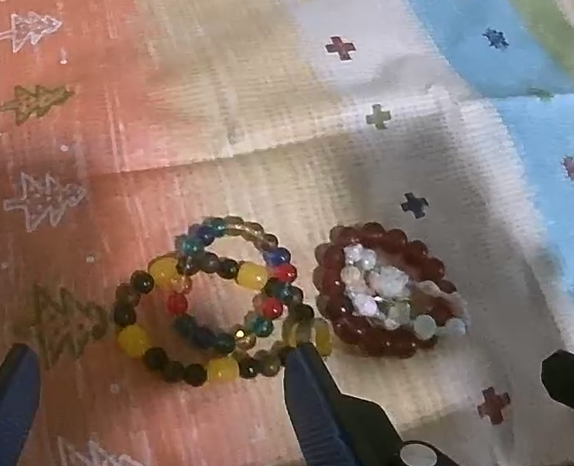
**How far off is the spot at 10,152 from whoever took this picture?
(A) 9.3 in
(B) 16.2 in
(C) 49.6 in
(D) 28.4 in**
A

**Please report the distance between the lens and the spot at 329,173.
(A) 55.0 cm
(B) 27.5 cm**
B

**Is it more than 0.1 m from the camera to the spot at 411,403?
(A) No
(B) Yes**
B

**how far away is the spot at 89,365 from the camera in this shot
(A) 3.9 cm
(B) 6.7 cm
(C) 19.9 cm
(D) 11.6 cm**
C

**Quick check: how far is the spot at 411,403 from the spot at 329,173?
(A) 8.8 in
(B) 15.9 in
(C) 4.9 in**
C

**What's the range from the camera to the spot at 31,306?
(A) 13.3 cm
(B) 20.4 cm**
B

